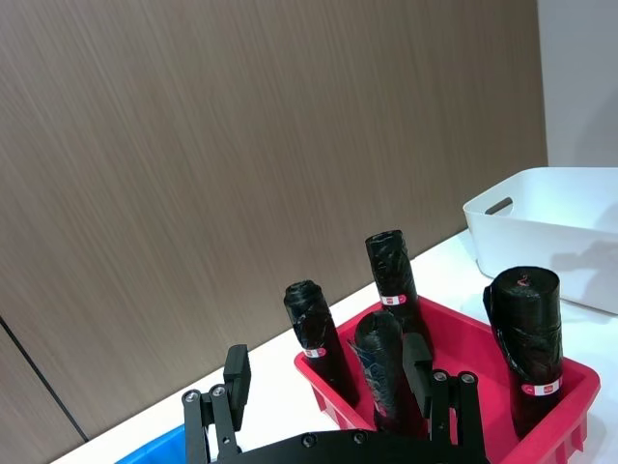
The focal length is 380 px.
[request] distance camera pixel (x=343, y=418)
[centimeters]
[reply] 37.7 centimeters
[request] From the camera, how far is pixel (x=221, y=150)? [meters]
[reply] 0.538 meters
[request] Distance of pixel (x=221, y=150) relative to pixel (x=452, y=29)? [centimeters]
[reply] 48.1 centimeters
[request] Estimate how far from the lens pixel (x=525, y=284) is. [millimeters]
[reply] 288 millimeters
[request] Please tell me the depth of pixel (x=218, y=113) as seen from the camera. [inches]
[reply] 20.8 inches
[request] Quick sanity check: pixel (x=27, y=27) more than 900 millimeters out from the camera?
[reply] no
